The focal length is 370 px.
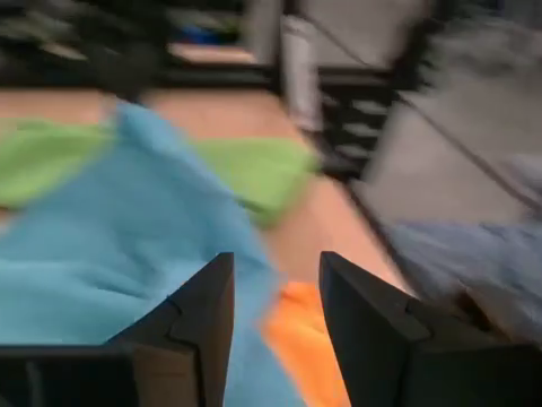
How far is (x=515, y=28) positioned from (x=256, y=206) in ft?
12.774

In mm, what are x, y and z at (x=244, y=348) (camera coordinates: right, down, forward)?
(-16, 87, 217)

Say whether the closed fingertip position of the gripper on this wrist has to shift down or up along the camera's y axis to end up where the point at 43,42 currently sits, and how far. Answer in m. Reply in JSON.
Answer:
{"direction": "up", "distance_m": 0.139}

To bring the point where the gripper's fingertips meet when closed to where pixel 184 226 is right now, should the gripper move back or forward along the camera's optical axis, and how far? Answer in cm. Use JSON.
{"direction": "forward", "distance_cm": 14.3}

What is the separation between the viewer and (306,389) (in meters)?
0.217

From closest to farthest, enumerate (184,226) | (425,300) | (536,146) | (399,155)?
(184,226) < (425,300) < (399,155) < (536,146)

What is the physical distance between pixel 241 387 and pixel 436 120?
259.5cm

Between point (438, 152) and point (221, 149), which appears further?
point (438, 152)

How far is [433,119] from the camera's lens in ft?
8.052

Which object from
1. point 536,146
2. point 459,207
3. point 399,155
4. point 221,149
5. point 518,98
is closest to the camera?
point 221,149

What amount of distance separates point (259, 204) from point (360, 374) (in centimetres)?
25.4

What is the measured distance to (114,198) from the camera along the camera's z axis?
10.20 inches

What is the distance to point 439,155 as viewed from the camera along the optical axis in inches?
83.42

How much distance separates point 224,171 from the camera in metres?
0.367

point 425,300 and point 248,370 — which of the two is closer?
point 248,370

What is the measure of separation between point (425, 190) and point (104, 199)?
1.788 meters

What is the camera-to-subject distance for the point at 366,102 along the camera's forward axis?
62.8cm

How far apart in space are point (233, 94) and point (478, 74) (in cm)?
349.7

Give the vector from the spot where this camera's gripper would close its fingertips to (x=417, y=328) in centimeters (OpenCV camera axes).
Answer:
(2.3, 0.1, -4.6)

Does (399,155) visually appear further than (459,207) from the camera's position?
Yes

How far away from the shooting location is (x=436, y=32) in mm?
595

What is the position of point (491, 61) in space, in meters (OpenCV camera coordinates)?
(1.941, -1.253, 3.352)

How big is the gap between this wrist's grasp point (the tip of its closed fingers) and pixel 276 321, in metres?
0.143

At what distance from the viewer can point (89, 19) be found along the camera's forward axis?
21.9 centimetres

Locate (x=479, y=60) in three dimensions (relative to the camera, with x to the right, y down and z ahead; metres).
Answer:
(1.864, -1.285, 3.404)

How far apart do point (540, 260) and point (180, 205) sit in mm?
609

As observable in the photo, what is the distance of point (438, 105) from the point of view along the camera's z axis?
8.713ft
